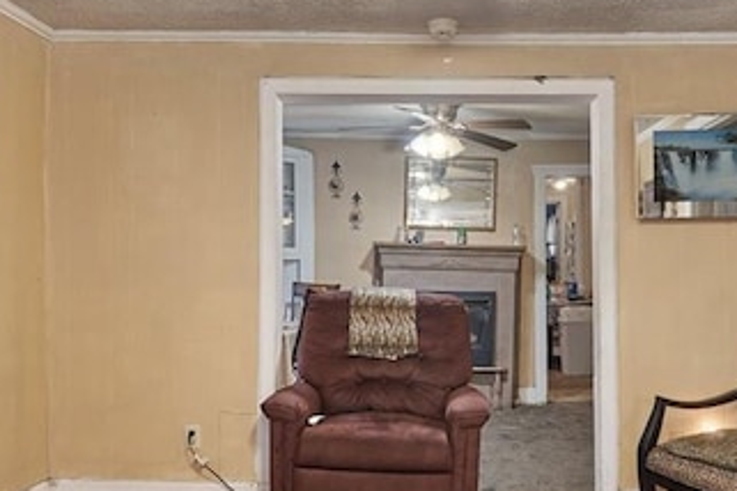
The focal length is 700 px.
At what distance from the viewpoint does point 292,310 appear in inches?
219

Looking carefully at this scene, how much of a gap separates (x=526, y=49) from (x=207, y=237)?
5.70 ft

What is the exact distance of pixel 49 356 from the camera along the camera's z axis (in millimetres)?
3425

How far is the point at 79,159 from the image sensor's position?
3438mm

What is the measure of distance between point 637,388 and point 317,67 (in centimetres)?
212

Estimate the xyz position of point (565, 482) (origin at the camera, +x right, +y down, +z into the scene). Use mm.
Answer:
(1068, 1282, 3665)

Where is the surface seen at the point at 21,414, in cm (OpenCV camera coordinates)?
(-152, 75, 321)

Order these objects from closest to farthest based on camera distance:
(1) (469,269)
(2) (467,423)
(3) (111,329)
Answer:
(2) (467,423), (3) (111,329), (1) (469,269)

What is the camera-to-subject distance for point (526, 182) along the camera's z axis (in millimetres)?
5974

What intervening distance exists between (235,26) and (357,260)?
2.96m

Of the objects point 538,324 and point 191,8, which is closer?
point 191,8

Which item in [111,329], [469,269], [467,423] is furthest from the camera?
[469,269]

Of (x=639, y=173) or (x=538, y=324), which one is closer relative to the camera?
(x=639, y=173)

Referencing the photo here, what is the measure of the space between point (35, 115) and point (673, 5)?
2842 mm

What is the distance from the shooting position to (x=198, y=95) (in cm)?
341

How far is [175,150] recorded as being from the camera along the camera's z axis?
11.2ft

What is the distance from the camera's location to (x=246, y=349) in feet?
11.0

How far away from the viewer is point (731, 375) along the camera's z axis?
310 cm

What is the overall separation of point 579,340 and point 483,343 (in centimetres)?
157

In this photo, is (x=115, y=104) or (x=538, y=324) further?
(x=538, y=324)

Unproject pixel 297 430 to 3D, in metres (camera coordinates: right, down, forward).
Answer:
(-0.29, 0.79, 2.99)

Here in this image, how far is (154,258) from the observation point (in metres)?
3.40

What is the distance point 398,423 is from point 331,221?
3.14 metres
